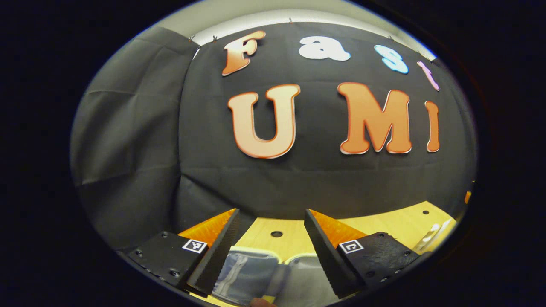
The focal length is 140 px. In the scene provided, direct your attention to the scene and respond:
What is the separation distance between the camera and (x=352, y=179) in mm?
528

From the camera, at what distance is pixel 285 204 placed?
0.625 metres

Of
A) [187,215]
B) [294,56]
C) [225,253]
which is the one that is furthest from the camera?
[187,215]

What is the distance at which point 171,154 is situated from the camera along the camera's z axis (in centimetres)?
58.1

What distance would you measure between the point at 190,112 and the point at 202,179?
427 mm

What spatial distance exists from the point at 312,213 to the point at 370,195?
616mm

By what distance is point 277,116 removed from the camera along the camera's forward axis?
53.5 centimetres

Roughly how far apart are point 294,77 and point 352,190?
0.626 m

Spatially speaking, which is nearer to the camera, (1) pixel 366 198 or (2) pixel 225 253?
(2) pixel 225 253

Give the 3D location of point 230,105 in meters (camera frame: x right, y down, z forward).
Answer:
(-0.193, -0.264, 0.573)

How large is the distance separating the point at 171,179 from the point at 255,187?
0.465 m

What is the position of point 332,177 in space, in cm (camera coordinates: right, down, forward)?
(26.2, 10.5, 54.2)

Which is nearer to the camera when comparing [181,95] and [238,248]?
[238,248]

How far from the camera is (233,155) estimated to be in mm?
623

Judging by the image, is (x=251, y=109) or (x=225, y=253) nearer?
(x=225, y=253)

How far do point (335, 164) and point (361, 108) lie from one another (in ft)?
0.972

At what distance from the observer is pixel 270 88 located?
0.522 meters

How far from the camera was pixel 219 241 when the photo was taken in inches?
3.00

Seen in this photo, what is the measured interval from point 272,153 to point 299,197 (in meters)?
0.264

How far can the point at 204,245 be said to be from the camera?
62mm

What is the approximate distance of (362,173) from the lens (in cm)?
51.2

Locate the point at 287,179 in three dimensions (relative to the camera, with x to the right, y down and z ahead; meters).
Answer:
(0.068, 0.117, 0.586)

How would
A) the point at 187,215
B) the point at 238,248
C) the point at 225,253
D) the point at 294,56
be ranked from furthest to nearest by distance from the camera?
the point at 187,215 → the point at 294,56 → the point at 238,248 → the point at 225,253
